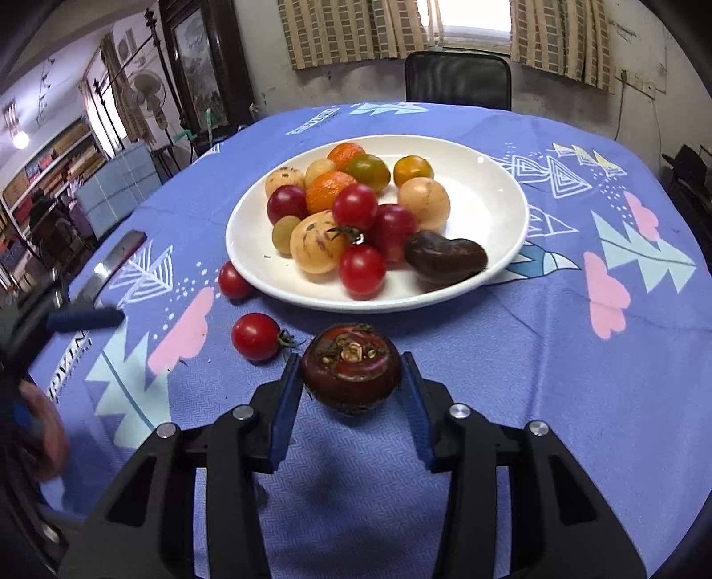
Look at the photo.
breadth of the dark brown chestnut-shaped fruit seen at column 352, row 365 (cm) = 4
the dark brown chestnut-shaped fruit seen at column 352, row 365 z-depth (cm) = 10
